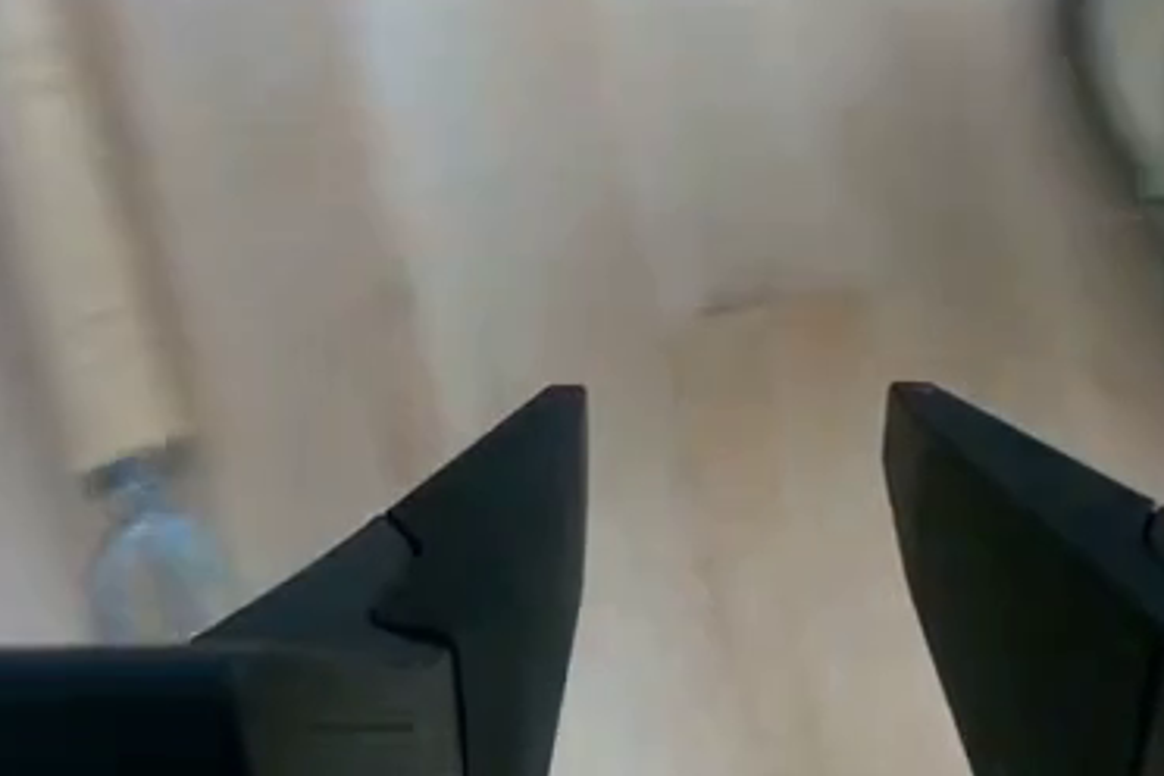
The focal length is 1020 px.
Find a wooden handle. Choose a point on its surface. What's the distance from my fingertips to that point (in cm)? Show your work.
Where the fingertips would meet: pixel (760, 436), depth ≈ 10.9 cm
Wooden handle: pixel (45, 158), depth ≈ 18.9 cm
Forward = object depth - fingertip depth = 18.9 - 10.9 = 8.0 cm
Right of the fingertips ≈ -12.6 cm
Down from the fingertips ≈ -3.8 cm
Straight-line distance = √(forward² + right² + down²) = √(8.0² + (-12.6)² + (-3.8)²) = 15.4 cm
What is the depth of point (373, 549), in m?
0.069
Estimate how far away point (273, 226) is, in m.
0.196
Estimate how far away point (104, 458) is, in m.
0.189
